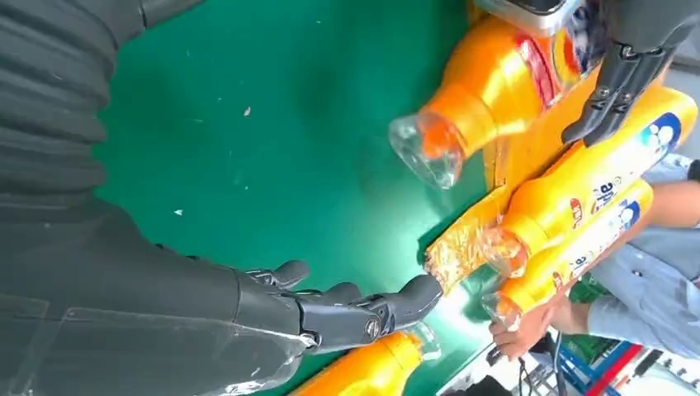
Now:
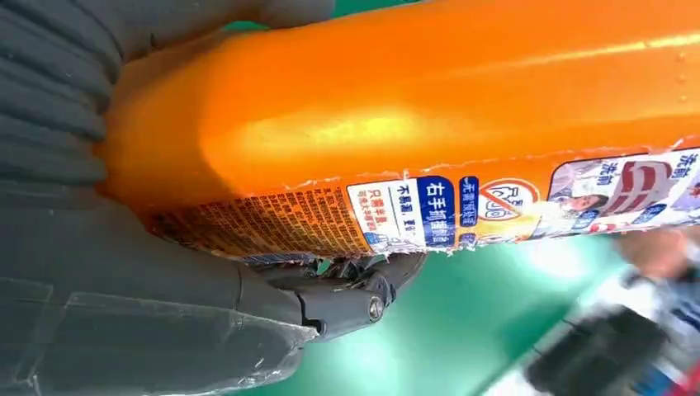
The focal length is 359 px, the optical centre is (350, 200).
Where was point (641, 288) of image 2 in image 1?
[505, 359]
